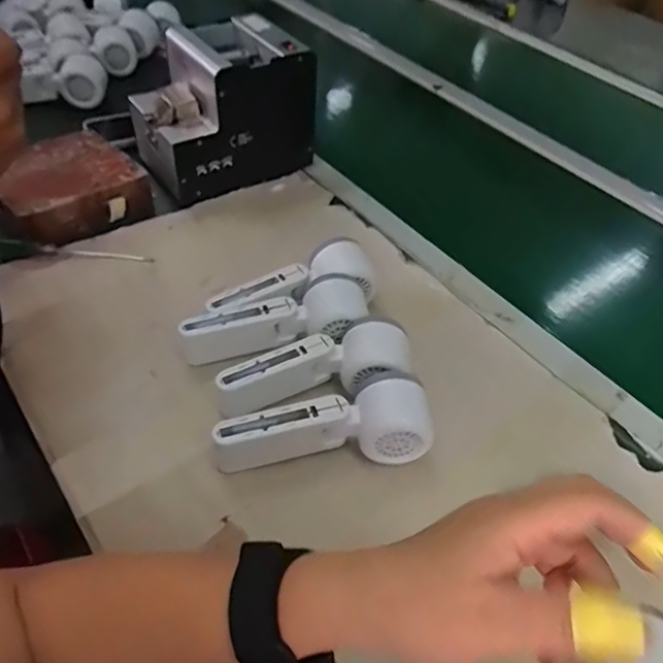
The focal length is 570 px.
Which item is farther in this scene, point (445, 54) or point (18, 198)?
point (445, 54)

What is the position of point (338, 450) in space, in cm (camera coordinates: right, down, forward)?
(0.6, 9.4, 45.1)

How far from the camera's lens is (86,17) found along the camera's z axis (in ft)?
2.731

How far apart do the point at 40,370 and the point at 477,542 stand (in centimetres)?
40.7

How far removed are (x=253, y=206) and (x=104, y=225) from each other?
0.527 ft

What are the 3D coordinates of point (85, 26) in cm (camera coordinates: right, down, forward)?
(-33.8, -41.8, 81.5)

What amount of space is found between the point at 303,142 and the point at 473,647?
59.8 cm

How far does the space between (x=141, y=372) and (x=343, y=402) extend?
18.4 centimetres

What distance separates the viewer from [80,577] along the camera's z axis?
28.5cm

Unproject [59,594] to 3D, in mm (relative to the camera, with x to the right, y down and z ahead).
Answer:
(-133, 129, 277)

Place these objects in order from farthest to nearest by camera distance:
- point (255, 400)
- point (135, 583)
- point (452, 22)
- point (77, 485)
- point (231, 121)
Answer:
point (452, 22) > point (231, 121) > point (255, 400) > point (77, 485) > point (135, 583)

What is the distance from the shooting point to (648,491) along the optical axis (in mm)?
446

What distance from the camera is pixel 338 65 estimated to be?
5.143ft

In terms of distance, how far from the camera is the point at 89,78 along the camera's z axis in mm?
747

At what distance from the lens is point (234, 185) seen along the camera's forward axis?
68.3 centimetres

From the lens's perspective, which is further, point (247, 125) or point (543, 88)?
point (543, 88)

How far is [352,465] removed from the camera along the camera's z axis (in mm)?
448

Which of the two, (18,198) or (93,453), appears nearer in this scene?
(93,453)

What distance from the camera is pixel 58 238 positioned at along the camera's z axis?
605 millimetres

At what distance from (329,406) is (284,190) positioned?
35.2 cm

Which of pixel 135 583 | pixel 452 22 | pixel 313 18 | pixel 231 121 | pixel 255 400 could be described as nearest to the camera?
pixel 135 583

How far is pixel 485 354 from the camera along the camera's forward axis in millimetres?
556

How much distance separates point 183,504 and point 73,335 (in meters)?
0.198
